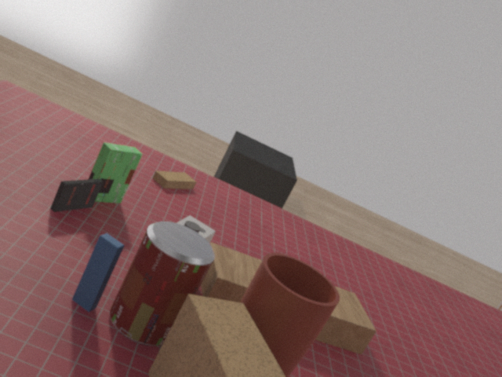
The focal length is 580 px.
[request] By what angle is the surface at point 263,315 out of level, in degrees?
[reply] 89
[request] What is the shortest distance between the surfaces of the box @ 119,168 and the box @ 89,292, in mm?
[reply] 232
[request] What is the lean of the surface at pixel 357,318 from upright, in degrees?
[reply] 90
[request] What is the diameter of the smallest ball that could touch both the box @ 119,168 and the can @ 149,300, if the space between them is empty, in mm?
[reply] 225
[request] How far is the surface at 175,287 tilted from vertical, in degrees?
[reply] 0
